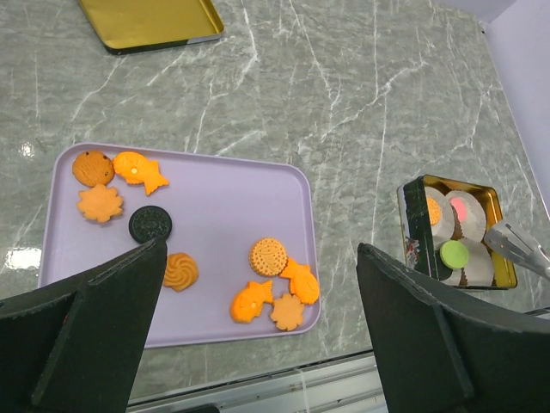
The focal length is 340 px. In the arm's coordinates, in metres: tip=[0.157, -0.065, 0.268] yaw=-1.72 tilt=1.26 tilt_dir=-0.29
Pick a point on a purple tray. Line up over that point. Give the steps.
Purple tray: at (224, 202)
Spot straight below the gripper: (176, 297)
Offset right in the image ≈ 0.047 m
Offset up in the image ≈ 0.119 m
Image right, in the arm's axes = (cos(yaw), sin(yaw)) = (cos(-1.72), sin(-1.72)) = (-0.149, -0.989)
Image up, in the arm's axes = (-sin(yaw), cos(yaw)) = (0.989, -0.149)
Move = offset right × image right + offset up × image up = 0.047 × (-0.149, -0.989) + 0.119 × (0.989, -0.149) = (0.111, -0.064) m
New position = tip + move = (0.157, -0.065) + (0.111, -0.064) = (0.268, -0.129) m
Distance to move = √(0.111² + (-0.064)²) = 0.128 m
Lined up to begin with (within 0.02 m)? 0.128 ≥ 0.02, so no
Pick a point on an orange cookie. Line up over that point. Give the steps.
Orange cookie: at (92, 167)
Spot straight below the gripper: (176, 297)
Offset right in the image ≈ -0.107 m
Offset up in the image ≈ 0.134 m
Image right, in the arm's axes = (cos(yaw), sin(yaw)) = (cos(-1.72), sin(-1.72)) = (-0.149, -0.989)
Image up, in the arm's axes = (-sin(yaw), cos(yaw)) = (0.989, -0.149)
Move = offset right × image right + offset up × image up = -0.107 × (-0.149, -0.989) + 0.134 × (0.989, -0.149) = (0.148, 0.086) m
New position = tip + move = (0.157, -0.065) + (0.148, 0.086) = (0.305, 0.021) m
Distance to move = √(0.148² + 0.086²) = 0.171 m
Lined up to begin with (within 0.02 m)? 0.171 ≥ 0.02, so no
